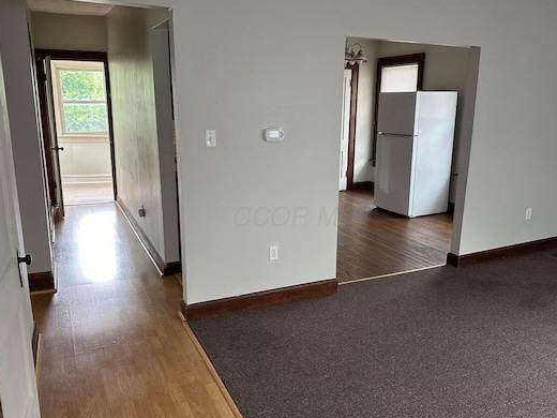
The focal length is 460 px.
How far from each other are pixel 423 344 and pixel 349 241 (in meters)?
2.24

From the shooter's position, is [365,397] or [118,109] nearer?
[365,397]

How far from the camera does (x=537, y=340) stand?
9.75 ft

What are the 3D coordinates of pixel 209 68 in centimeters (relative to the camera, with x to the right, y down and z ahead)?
(-44, -90, 299)

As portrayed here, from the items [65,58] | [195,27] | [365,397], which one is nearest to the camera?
[365,397]

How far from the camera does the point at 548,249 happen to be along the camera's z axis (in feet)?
15.8

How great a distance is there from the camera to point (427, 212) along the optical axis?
20.4ft

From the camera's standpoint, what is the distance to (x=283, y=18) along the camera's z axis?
3126mm

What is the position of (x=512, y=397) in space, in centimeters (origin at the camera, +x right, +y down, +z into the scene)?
(124, 100, 239)

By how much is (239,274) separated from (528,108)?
10.2 feet

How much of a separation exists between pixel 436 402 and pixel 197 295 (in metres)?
1.71

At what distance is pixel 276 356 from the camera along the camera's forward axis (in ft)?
9.23

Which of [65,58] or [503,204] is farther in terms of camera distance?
[65,58]

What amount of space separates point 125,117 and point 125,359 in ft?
11.3

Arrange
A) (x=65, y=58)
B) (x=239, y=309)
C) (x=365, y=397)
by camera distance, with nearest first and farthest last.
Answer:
1. (x=365, y=397)
2. (x=239, y=309)
3. (x=65, y=58)

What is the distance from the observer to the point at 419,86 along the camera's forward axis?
6.71 m

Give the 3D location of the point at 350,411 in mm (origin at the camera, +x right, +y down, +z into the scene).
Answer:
(363, 1013, 2299)

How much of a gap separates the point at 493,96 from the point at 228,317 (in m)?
2.95

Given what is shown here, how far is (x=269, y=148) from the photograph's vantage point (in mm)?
3275

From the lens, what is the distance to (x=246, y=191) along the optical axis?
10.7 ft

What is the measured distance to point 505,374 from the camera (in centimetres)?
259

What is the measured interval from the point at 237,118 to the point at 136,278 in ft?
5.97

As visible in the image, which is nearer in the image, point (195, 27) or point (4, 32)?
point (195, 27)
